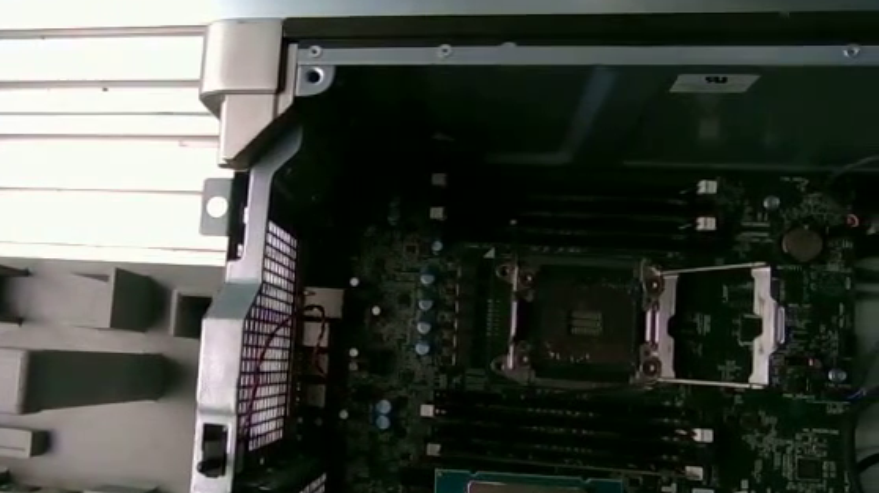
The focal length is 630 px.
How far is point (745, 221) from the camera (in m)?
0.34
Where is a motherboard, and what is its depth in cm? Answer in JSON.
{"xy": [646, 334], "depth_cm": 34.2}
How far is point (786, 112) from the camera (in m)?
0.27
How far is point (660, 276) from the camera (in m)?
0.34
